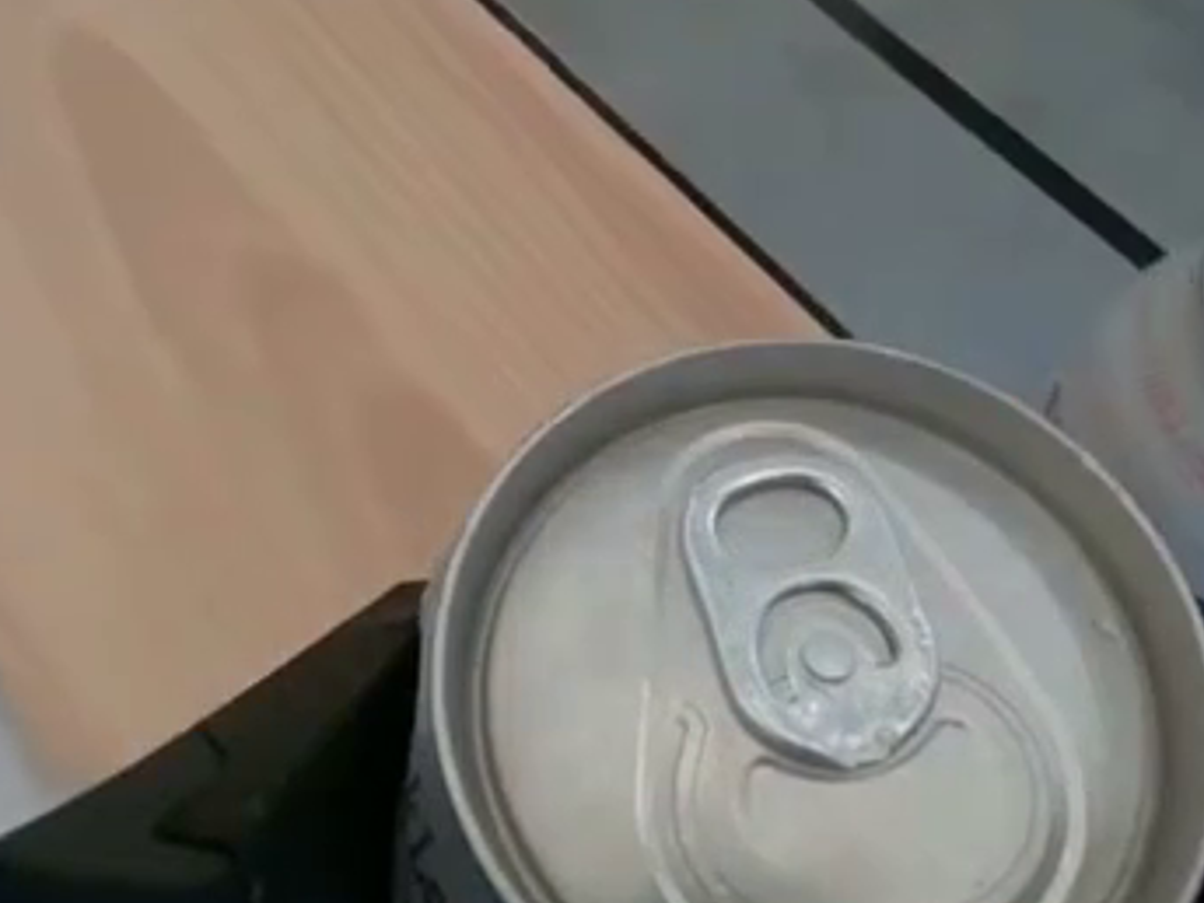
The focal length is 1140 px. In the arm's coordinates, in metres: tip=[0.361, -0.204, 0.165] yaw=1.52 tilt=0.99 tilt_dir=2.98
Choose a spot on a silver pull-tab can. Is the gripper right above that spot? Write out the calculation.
Silver pull-tab can: pixel (813, 715)
Spot straight below the gripper: (792, 653)
Offset right in the picture ≈ -0.005 m
Offset up in the picture ≈ -0.016 m
Picture right, in the arm's axes = (cos(yaw), sin(yaw)) = (cos(1.52), sin(1.52)) = (0.051, 0.999)
Picture up, in the arm's axes = (-sin(yaw), cos(yaw)) = (-0.999, 0.051)
Move = offset right × picture right + offset up × picture up = -0.005 × (0.051, 0.999) + (-0.016) × (-0.999, 0.051) = (0.016, -0.006) m
Target = tip + move = (0.361, -0.204) + (0.016, -0.006) = (0.377, -0.210) m
Distance to move = √(0.016² + (-0.006)²) = 0.017 m
Lined up (within 0.02 m)? 0.017 < 0.02, so yes
